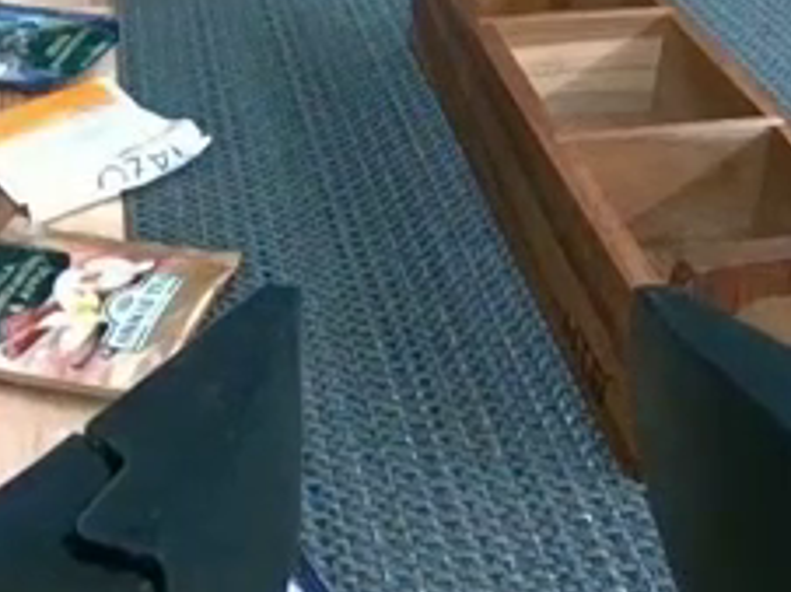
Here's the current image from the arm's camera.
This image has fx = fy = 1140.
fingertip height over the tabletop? 5.6 inches
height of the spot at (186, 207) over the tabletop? 0.0 inches
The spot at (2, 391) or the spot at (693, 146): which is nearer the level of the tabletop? The spot at (2, 391)
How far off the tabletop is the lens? 8.5 inches
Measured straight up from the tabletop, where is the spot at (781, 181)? 1.4 inches
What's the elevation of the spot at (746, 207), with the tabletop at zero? 0.8 inches
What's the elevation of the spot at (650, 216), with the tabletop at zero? 0.8 inches
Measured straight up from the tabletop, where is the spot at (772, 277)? 2.4 inches
